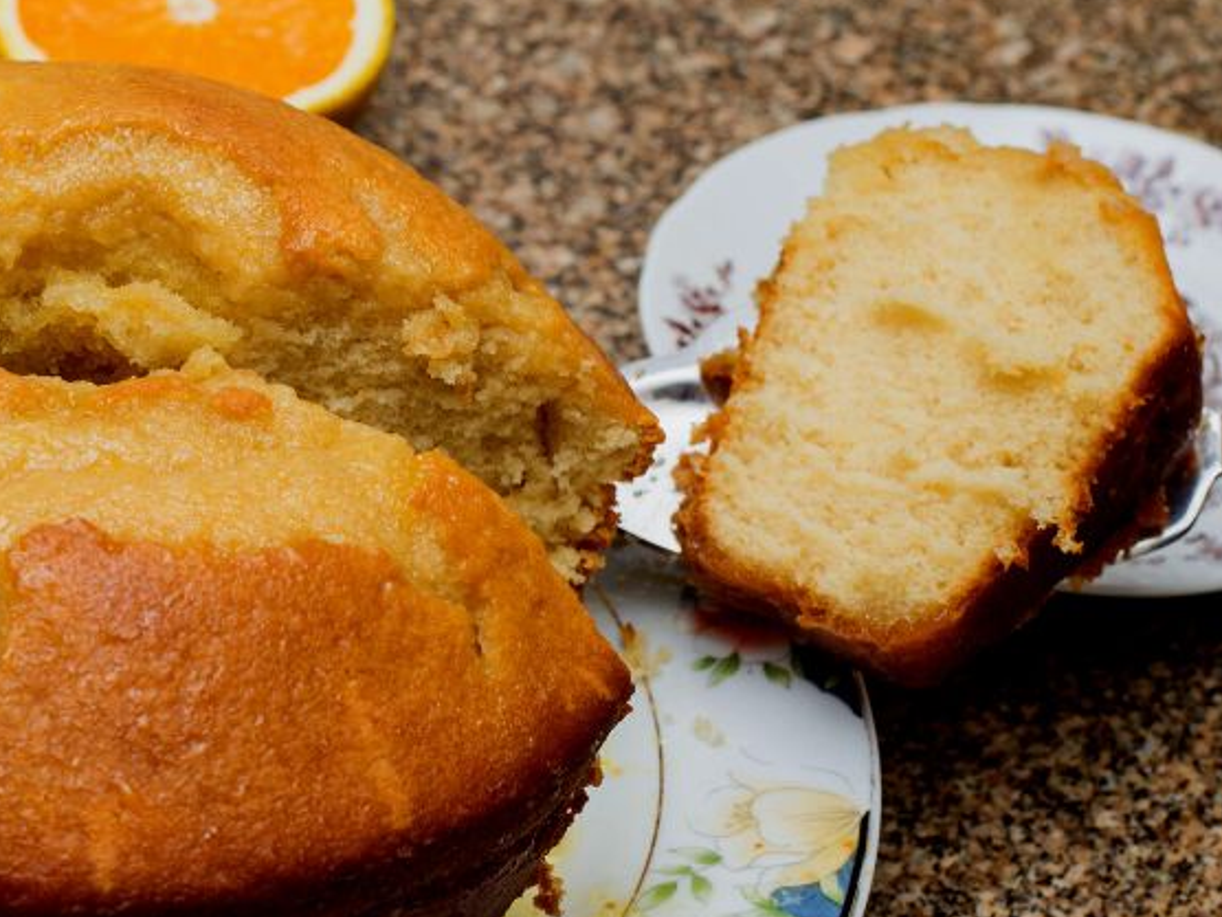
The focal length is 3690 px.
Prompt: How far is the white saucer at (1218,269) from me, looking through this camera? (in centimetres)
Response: ~76.4 centimeters.

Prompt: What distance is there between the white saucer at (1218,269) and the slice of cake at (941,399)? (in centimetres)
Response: ~11.8 centimeters.

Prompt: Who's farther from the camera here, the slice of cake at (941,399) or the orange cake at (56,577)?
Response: The slice of cake.

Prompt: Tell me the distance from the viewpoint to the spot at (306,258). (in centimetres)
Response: ~61.3 centimeters.

